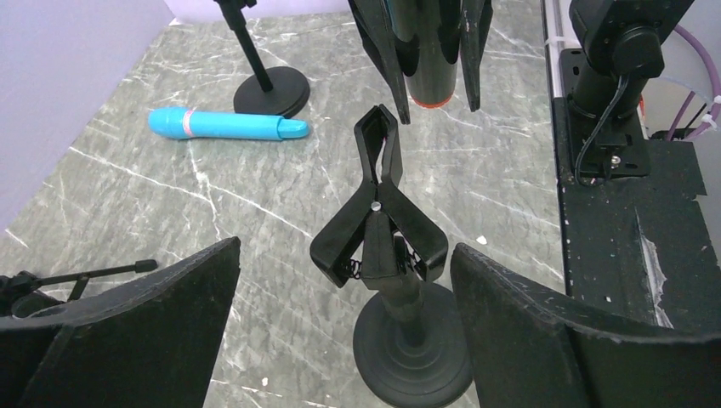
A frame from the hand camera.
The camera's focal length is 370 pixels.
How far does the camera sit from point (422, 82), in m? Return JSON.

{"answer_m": 0.221}

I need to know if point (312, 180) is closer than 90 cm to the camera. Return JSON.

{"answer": true}

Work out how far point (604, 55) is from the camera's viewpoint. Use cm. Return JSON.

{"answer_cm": 32.7}

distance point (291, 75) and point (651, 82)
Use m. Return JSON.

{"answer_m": 0.462}

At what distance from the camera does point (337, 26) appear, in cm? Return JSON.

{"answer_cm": 61.9}

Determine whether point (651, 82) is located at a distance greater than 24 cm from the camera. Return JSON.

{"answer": true}

